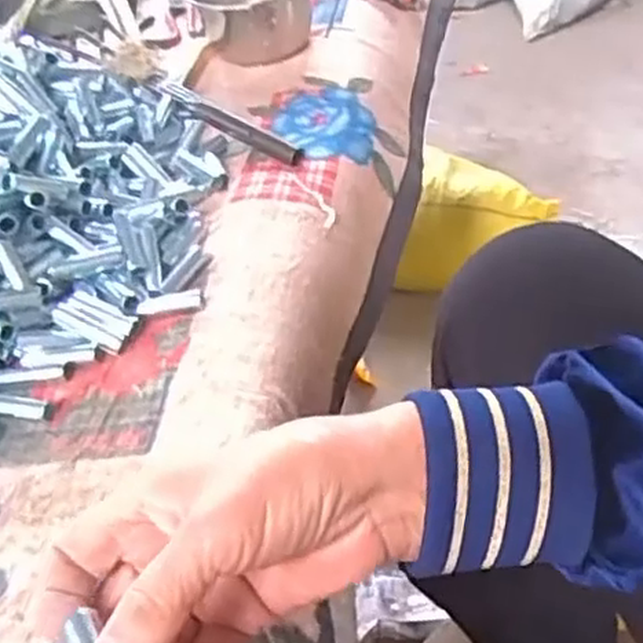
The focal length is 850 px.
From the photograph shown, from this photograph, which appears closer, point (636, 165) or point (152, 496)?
point (152, 496)

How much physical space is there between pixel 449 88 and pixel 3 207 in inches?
61.97

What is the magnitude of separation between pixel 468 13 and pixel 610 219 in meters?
1.002

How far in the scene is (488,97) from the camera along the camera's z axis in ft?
6.100

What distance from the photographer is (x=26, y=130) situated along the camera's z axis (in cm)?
58.2

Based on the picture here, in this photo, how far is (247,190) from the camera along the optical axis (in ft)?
2.047

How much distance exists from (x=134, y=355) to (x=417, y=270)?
0.884 meters

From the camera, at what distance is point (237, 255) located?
1.836 ft

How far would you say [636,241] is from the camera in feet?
4.770

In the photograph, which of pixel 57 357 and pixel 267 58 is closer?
pixel 57 357

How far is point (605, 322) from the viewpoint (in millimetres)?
495

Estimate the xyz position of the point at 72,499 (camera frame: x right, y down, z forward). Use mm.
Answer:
(-121, 87, 424)

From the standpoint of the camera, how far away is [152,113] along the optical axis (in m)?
0.685

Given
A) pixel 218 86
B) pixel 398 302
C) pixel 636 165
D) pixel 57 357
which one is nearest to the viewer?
pixel 57 357

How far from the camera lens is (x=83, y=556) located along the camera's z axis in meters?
0.305

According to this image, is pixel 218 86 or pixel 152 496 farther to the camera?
pixel 218 86

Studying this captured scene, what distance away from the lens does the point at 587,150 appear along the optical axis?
5.491ft

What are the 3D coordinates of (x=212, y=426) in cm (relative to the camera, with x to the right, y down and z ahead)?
(-5.5, 5.3, 43.7)

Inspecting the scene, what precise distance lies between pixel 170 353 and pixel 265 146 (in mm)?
226

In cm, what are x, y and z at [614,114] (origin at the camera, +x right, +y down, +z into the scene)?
(61.6, -43.4, 175.5)

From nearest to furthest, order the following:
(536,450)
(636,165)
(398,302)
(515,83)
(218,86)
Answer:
(536,450) → (218,86) → (398,302) → (636,165) → (515,83)

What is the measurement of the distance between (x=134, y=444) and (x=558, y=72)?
1.678 metres

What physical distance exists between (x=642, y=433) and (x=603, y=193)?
137.5 cm
